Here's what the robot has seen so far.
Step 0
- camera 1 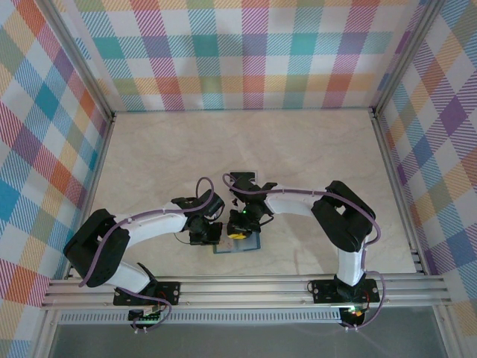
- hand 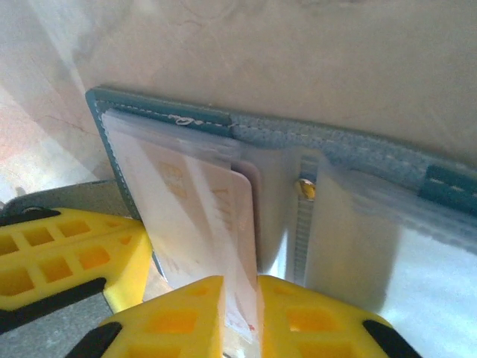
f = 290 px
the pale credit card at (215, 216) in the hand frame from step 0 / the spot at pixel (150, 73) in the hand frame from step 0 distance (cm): 4.4
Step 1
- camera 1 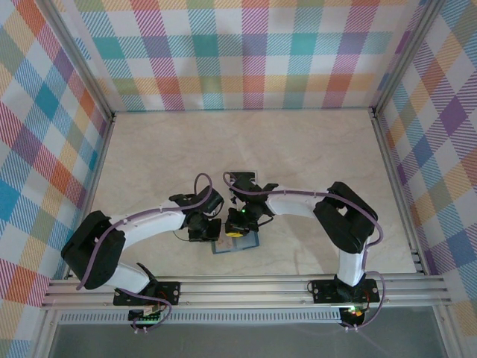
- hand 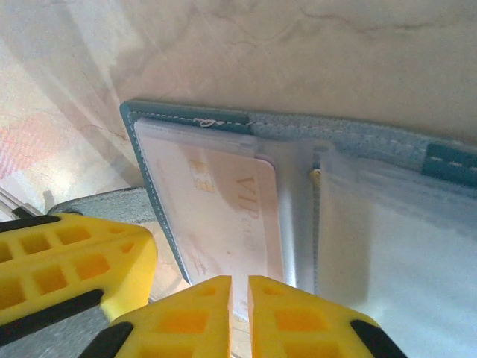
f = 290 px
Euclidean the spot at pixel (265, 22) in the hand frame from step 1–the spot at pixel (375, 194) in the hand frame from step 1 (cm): 4.5
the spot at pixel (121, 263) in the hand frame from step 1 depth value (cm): 10.1
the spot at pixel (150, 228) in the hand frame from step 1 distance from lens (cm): 16.2
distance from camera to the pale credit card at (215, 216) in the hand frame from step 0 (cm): 8.4
